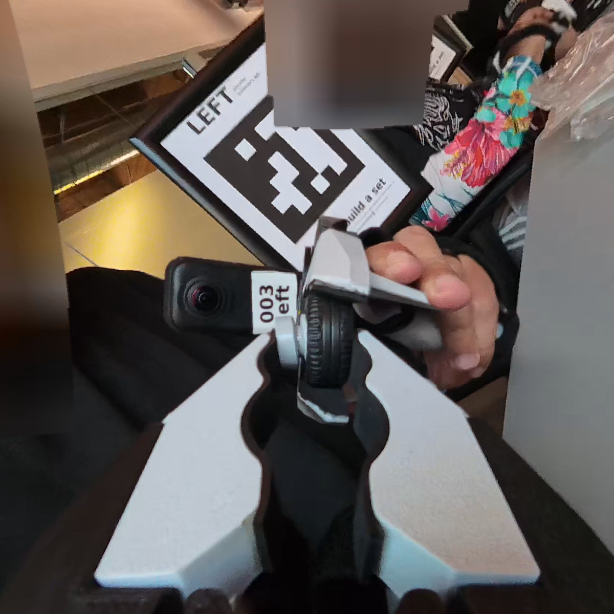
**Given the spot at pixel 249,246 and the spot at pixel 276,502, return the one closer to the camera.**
the spot at pixel 276,502

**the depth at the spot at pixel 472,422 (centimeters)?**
approx. 8.9 cm

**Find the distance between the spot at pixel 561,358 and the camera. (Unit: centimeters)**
approx. 20.7 cm

